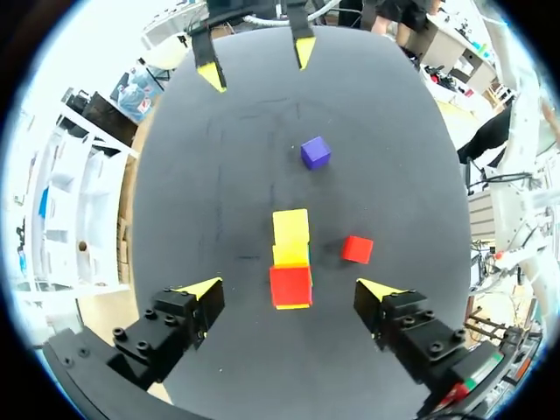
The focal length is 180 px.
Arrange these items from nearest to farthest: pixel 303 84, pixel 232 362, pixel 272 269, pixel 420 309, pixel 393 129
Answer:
pixel 420 309
pixel 272 269
pixel 232 362
pixel 393 129
pixel 303 84

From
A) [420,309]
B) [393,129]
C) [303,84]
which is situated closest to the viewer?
[420,309]

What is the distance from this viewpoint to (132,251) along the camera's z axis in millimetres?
269

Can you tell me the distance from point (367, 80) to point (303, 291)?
0.410 metres

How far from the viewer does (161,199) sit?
27.9 cm

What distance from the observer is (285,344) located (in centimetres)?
23.1

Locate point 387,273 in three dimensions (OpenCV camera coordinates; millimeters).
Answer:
(147, 88, 236)

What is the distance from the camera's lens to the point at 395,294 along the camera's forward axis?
0.245 ft

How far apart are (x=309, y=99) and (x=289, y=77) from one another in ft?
0.260

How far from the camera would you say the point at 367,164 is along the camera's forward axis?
0.262 meters

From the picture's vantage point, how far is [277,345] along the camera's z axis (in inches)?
9.12

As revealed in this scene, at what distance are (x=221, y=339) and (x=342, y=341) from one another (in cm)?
19.4

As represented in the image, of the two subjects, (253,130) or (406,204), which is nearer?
(406,204)

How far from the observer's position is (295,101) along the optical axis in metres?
0.288

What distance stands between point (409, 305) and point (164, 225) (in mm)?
342

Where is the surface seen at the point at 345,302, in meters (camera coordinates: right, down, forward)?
(0.082, 0.127, 0.235)

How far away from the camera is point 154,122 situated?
0.314 m

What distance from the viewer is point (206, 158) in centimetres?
28.3

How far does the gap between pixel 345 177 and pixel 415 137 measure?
0.177 meters

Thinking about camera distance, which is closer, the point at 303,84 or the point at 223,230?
the point at 223,230

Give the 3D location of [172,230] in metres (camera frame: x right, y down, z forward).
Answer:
(-0.196, 0.028, 0.269)

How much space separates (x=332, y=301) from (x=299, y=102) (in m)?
0.331
